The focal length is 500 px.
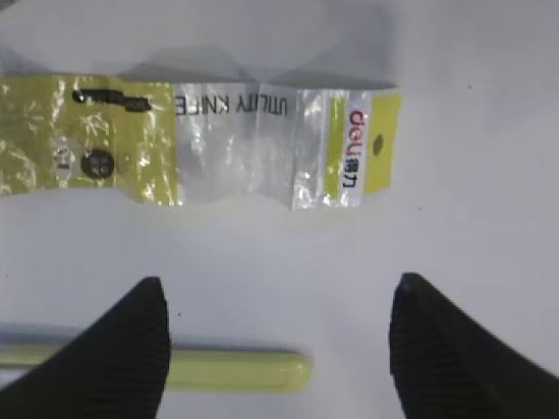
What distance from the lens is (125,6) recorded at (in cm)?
15.8

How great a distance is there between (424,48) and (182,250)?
113 mm

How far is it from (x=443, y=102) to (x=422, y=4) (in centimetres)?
3.4

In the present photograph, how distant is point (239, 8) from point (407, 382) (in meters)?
0.12

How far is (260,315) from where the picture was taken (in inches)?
7.91

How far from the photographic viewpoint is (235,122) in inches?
6.59

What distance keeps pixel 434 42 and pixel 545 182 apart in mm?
70

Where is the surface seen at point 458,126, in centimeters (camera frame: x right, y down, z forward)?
(6.5, -3.0, 17.9)

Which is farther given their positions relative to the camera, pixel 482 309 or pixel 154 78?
pixel 482 309

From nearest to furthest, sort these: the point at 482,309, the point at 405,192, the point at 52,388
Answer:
the point at 52,388 → the point at 405,192 → the point at 482,309

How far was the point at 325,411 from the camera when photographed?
22.0 cm

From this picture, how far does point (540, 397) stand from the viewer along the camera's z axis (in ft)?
0.23

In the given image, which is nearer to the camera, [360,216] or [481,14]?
[481,14]

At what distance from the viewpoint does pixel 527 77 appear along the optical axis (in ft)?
0.57

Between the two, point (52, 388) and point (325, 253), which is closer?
point (52, 388)

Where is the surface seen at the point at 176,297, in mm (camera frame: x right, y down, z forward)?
(-40, 34, 195)

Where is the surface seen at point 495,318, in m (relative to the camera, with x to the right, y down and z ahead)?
(0.089, 0.045, 0.209)

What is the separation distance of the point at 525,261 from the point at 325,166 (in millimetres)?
98

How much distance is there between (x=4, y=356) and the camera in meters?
0.19

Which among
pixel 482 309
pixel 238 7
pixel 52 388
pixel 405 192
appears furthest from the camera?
pixel 482 309

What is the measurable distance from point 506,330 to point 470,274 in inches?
1.27

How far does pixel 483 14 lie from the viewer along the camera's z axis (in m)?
0.17

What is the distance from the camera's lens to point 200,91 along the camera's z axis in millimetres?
155
